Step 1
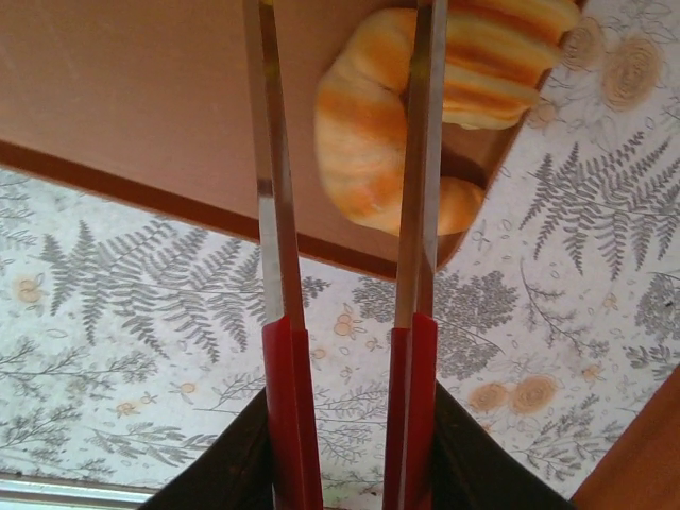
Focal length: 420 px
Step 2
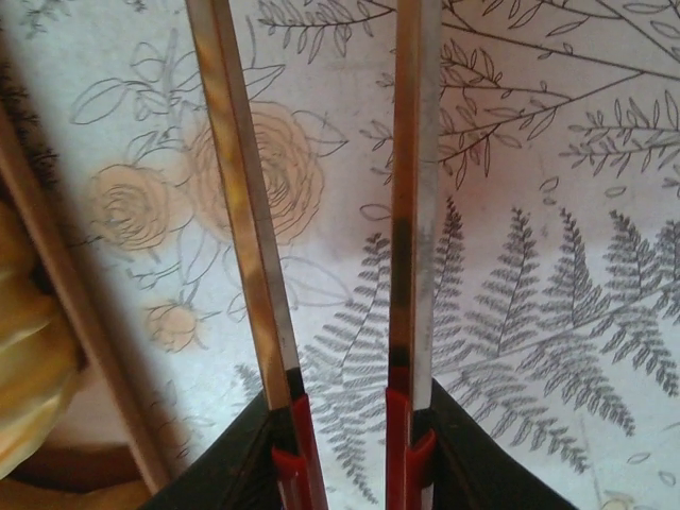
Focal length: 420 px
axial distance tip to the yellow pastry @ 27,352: 18 millimeters.
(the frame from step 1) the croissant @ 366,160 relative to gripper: Right by 9 millimeters, up by 27 millimeters, forward by 117 millimeters.
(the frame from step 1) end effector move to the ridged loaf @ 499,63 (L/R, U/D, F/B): Right by 67 millimeters, up by 67 millimeters, forward by 130 millimeters.
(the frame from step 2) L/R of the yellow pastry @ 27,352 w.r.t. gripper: Left.
